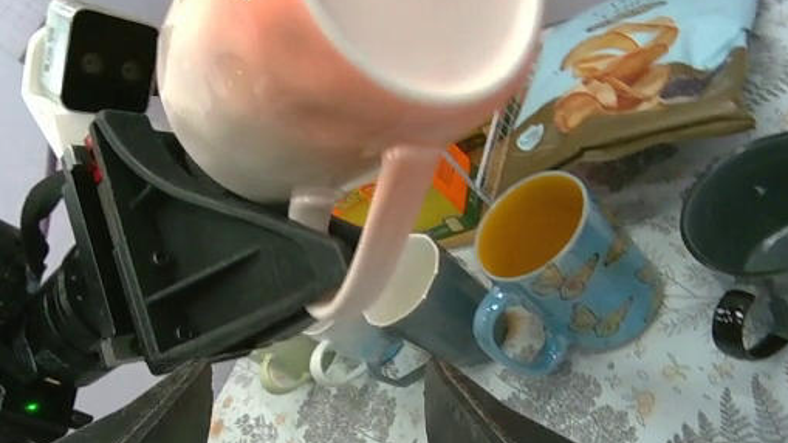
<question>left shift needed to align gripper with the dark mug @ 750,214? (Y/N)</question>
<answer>N</answer>
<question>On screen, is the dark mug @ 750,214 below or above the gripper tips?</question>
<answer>above</answer>
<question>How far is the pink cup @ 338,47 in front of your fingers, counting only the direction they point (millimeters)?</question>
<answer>32</answer>
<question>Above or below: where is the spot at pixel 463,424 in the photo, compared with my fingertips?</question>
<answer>below</answer>
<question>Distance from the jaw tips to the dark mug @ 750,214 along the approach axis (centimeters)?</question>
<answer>19.7</answer>
